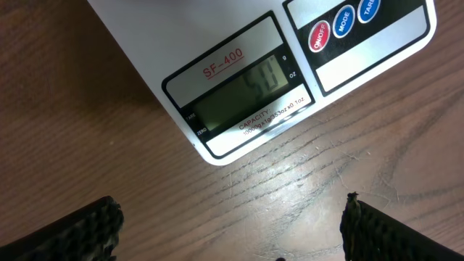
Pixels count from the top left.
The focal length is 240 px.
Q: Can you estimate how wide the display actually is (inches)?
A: 0.8 inches
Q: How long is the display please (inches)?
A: 2.0 inches
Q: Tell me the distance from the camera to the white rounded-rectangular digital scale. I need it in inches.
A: 4.9 inches
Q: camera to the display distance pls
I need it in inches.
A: 5.1 inches
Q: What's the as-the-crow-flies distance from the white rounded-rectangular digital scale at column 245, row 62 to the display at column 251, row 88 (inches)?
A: 0.6 inches
